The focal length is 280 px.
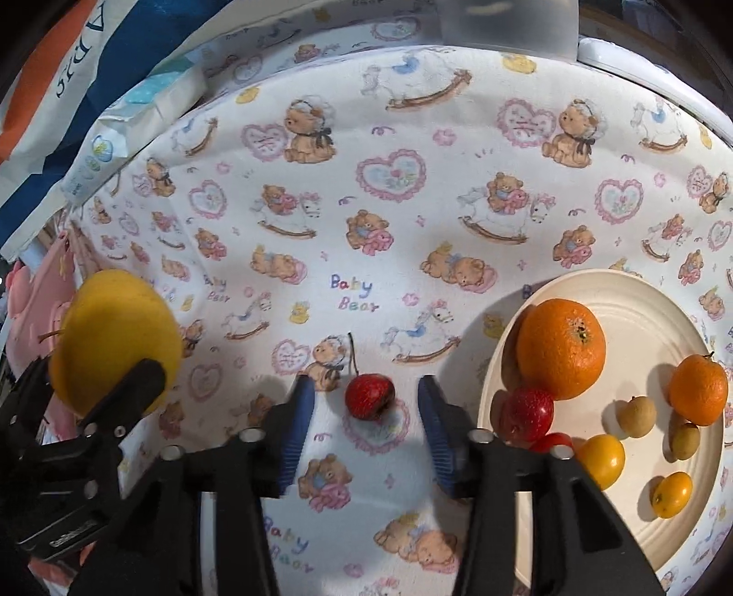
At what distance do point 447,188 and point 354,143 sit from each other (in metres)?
0.053

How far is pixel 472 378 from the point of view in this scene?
0.481 ft

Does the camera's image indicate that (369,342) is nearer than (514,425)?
No

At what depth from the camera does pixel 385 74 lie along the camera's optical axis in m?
0.090

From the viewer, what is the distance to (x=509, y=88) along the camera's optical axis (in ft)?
0.265

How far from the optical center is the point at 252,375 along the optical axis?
17.6 centimetres

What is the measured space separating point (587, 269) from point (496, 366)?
93 millimetres

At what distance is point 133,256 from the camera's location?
241mm

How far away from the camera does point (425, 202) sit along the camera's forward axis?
14.3 cm

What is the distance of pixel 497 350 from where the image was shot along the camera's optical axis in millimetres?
124

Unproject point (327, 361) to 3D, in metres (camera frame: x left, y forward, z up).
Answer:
(0.025, 0.172, -0.032)

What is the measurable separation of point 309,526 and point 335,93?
0.215 m

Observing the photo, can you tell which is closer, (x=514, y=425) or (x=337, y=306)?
(x=514, y=425)

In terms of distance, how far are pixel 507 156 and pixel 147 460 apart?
1.020ft

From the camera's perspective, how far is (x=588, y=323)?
0.334ft

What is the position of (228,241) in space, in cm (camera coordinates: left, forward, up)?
(10.7, 19.5, 5.2)

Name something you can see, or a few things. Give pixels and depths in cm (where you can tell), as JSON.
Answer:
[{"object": "cream plate", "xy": [642, 312]}, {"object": "small red cherry", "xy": [369, 397], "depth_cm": 13.2}, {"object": "teddy-bear printed cloth", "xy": [390, 206], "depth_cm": 15.1}]

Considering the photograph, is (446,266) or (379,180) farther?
(446,266)
